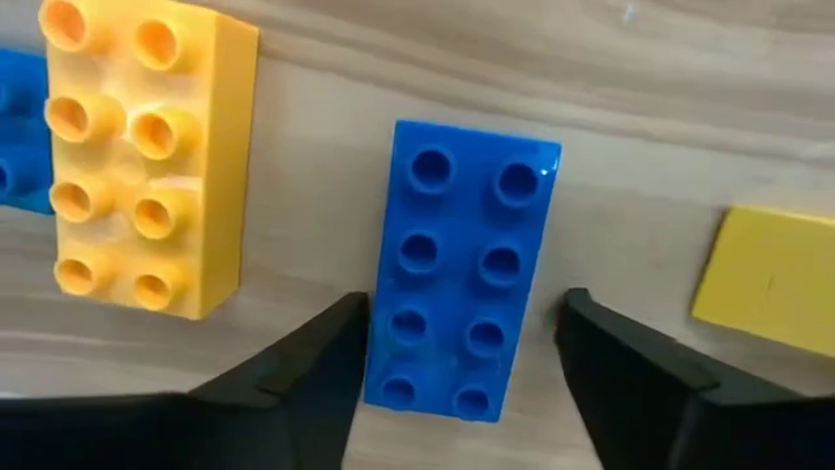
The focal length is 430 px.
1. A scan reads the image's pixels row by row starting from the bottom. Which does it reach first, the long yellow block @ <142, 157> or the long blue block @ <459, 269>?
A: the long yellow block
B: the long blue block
B: the long blue block
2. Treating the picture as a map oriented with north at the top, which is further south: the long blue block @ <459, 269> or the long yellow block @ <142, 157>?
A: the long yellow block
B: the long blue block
B: the long blue block
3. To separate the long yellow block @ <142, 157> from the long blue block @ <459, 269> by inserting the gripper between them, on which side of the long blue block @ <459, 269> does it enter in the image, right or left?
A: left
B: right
A: left
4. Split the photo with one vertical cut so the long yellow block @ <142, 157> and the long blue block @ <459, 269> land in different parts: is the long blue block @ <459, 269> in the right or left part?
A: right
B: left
A: right
